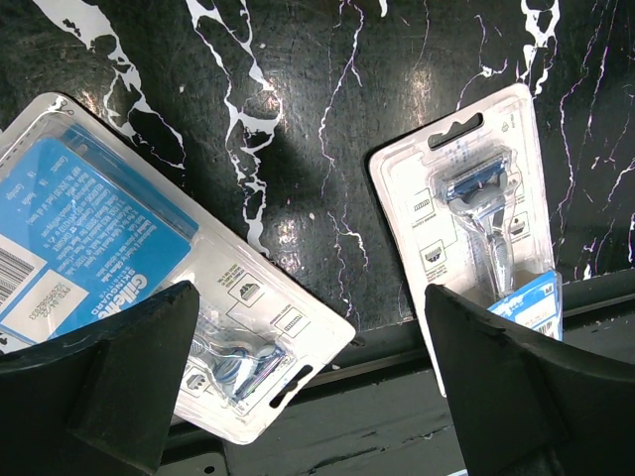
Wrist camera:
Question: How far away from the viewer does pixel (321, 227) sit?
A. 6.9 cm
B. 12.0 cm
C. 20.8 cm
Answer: C

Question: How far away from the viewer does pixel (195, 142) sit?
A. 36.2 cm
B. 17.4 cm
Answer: B

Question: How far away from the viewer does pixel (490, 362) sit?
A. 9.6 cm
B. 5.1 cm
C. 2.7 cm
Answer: A

